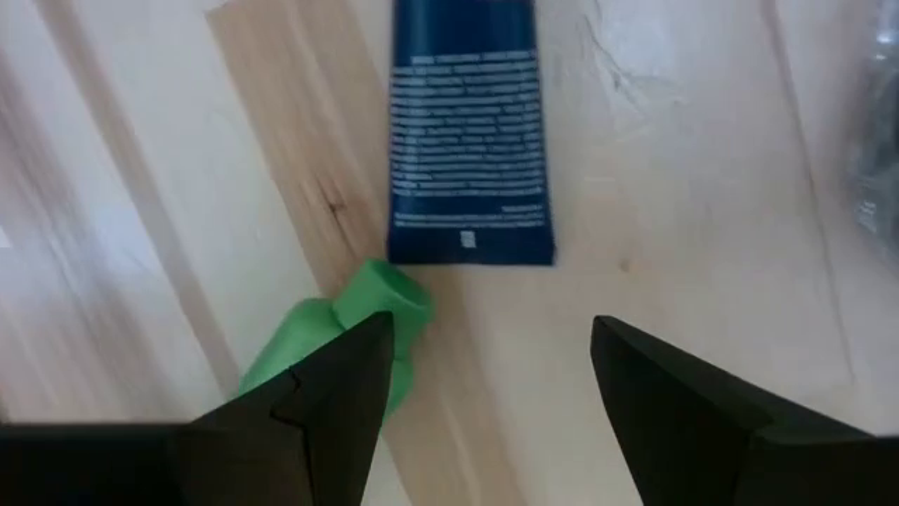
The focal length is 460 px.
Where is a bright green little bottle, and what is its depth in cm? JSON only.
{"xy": [298, 338], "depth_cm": 11.5}
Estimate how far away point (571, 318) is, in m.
0.128
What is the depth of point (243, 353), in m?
0.141
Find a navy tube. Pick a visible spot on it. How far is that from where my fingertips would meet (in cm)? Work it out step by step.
Where the fingertips would meet: pixel (494, 334), depth ≈ 10.9 cm
Navy tube: pixel (468, 141), depth ≈ 10.5 cm
Forward = object depth − fingertip depth = 10.5 − 10.9 = -0.4 cm
Right of the fingertips ≈ -0.6 cm
Down from the fingertips ≈ -4.5 cm
Total distance = √(forward² + right² + down²) = √((-0.4)² + (-0.6)² + (-4.5)²) = 4.6 cm
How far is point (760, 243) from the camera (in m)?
0.118
